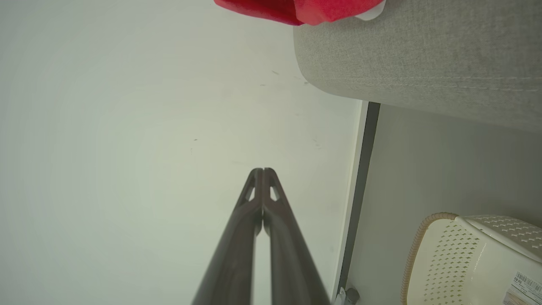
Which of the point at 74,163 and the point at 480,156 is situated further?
the point at 74,163

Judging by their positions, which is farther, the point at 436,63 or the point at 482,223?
the point at 482,223

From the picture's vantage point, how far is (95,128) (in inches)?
22.02

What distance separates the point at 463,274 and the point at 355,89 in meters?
0.46

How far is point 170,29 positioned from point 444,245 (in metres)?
0.77

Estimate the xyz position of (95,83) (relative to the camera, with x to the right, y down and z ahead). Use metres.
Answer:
(-0.446, -0.217, 0.517)

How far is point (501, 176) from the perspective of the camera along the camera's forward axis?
365mm

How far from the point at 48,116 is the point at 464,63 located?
0.82m

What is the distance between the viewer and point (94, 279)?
77.8 centimetres

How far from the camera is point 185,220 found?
0.73 m

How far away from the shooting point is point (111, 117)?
556 millimetres

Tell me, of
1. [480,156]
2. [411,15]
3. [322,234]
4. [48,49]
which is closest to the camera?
[411,15]

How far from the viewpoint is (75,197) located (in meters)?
0.63

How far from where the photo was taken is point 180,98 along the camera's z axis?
0.57m

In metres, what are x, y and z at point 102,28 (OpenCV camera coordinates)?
(-0.398, -0.331, 0.472)

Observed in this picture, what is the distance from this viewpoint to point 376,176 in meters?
0.72

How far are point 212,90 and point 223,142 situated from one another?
0.15 meters

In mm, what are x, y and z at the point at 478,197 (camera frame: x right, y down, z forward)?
(425, 59, 411)

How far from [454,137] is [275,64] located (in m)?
0.46

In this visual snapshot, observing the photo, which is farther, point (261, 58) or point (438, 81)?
point (261, 58)

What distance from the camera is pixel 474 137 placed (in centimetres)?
40.6

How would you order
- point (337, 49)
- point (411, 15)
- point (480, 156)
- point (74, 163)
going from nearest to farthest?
1. point (411, 15)
2. point (337, 49)
3. point (480, 156)
4. point (74, 163)

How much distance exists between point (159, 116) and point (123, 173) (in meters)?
0.21
